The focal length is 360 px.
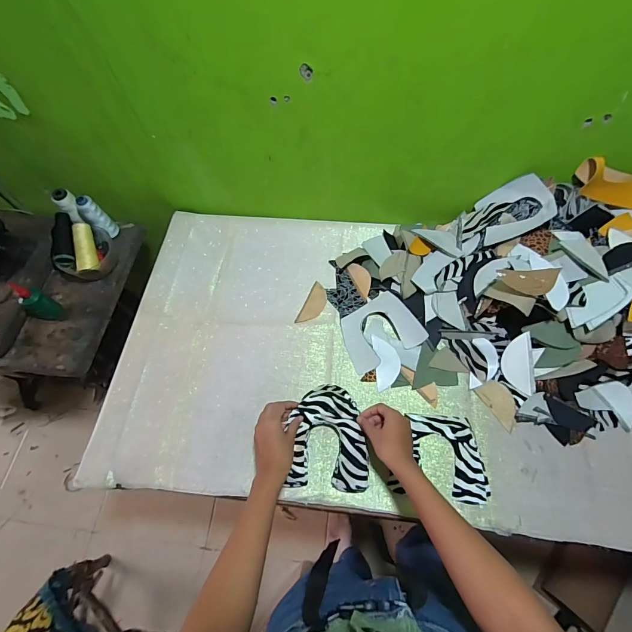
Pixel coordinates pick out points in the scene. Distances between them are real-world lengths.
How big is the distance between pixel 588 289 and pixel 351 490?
521 millimetres

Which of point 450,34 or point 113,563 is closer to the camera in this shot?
point 450,34

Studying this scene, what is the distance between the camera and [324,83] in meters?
0.571

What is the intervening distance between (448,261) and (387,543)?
0.973 m

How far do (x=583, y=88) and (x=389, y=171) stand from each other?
32.6cm

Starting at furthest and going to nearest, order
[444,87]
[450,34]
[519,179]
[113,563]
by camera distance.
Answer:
[113,563] → [519,179] → [444,87] → [450,34]

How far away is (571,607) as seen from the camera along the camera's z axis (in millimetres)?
1028

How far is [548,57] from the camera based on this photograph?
19.36 inches

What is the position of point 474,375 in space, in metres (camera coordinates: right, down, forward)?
(0.295, 0.111, 0.657)

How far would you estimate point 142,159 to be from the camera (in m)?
0.767

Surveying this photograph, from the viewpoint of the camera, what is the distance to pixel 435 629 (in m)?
0.355

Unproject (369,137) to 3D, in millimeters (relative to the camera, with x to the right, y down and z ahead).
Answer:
(100, -333, 661)

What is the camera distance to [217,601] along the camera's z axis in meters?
0.359

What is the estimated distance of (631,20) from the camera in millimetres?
437

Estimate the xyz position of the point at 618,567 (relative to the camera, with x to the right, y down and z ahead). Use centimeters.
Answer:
(83.7, 69.5, 96.4)

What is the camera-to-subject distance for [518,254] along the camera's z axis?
2.085ft

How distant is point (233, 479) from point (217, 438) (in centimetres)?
8.0

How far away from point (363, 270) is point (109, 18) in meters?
0.571

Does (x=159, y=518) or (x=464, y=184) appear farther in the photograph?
(x=159, y=518)

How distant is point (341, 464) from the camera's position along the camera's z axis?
595 millimetres

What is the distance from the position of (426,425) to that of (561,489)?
0.770 feet

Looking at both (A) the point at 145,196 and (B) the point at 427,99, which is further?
(A) the point at 145,196

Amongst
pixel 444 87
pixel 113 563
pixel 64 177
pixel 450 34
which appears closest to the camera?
pixel 450 34
